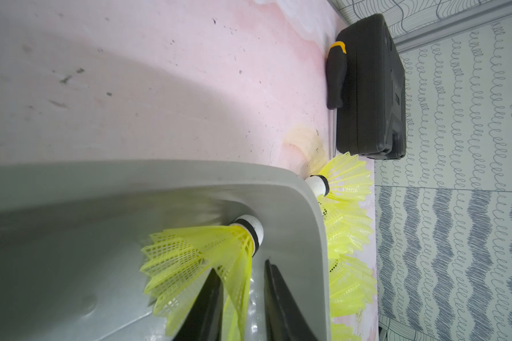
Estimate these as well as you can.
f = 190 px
Q: Approach-axis distance from fingertips to the shuttlecock at <341, 181>, please.
(a) 137 millimeters
(b) 245 millimeters
A: (a) 137 millimeters
Q: Looking at the image, is the shuttlecock at <341, 181> situated on the gripper's left or right?
(a) left
(b) right
A: (b) right
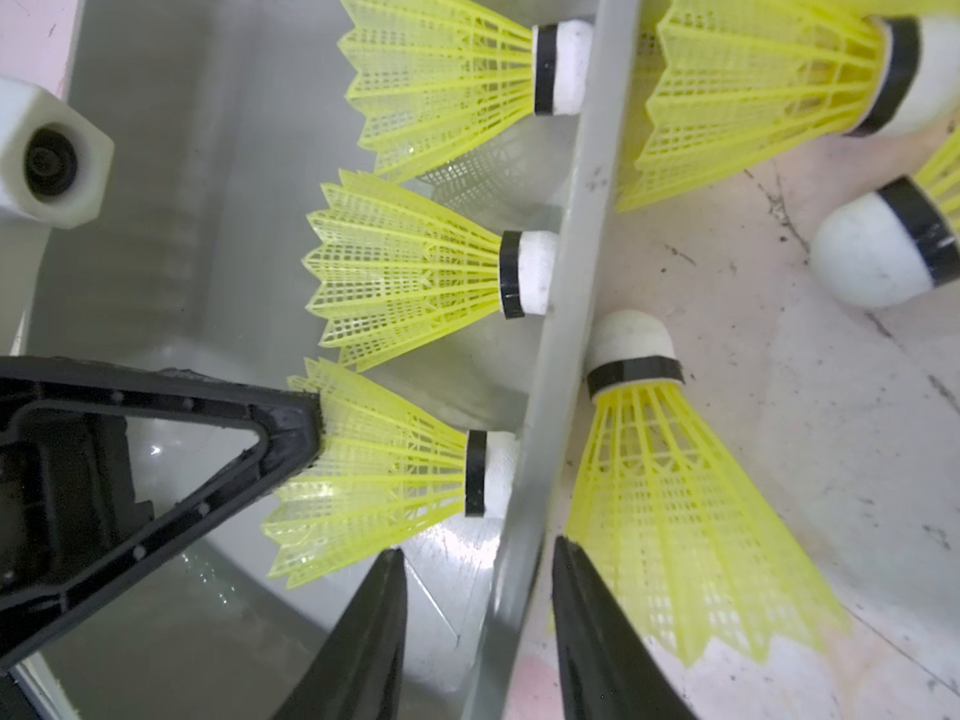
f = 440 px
Q: Approach-axis distance from fingertips to the yellow-green shuttlecock at <413, 271>, please.
(a) 29 millimeters
(b) 61 millimeters
A: (b) 61 millimeters
Q: Looking at the image, is the yellow-green shuttlecock at <413, 271> situated on the gripper's left or right?
(a) right
(b) left
A: (b) left
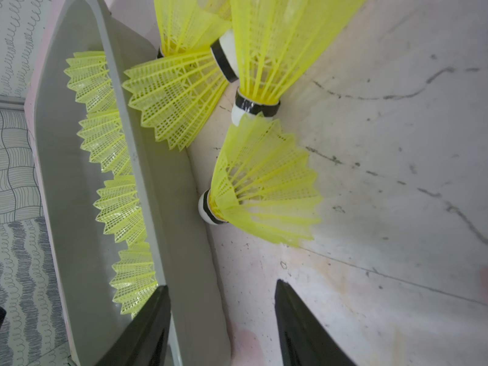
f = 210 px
Q: Approach-axis distance from fingertips to the yellow-green shuttlecock at <135, 284>, please.
(a) 51 millimeters
(b) 32 millimeters
(c) 82 millimeters
(d) 130 millimeters
A: (a) 51 millimeters
Q: Looking at the image, is the yellow-green shuttlecock at <135, 284> situated on the gripper's left or right?
(a) right
(b) left
A: (b) left
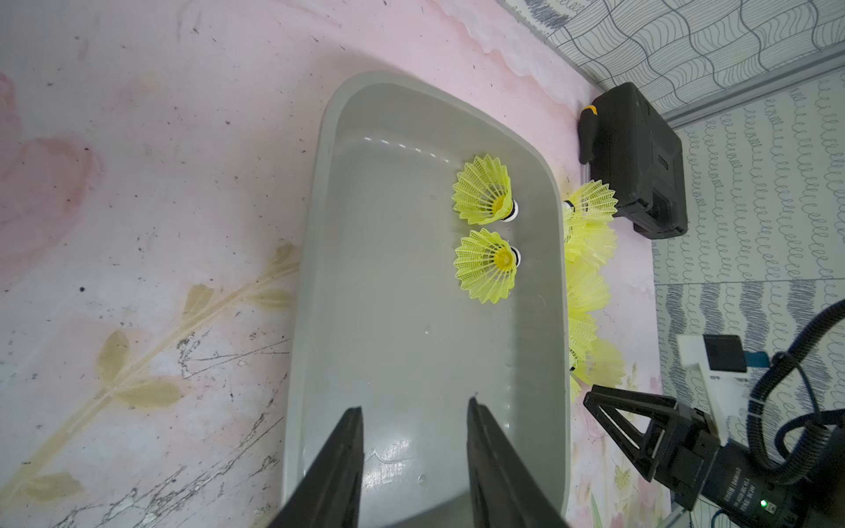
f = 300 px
Q: Approach-axis distance from fingertips to the shuttlecock at <485, 204>, please.
(a) 114 millimeters
(b) 462 millimeters
(c) 57 millimeters
(d) 230 millimeters
A: (d) 230 millimeters
Q: Looking at the image, is the shuttlecock at <485, 204> situated on the gripper's left or right?
(a) right
(b) left
A: (a) right
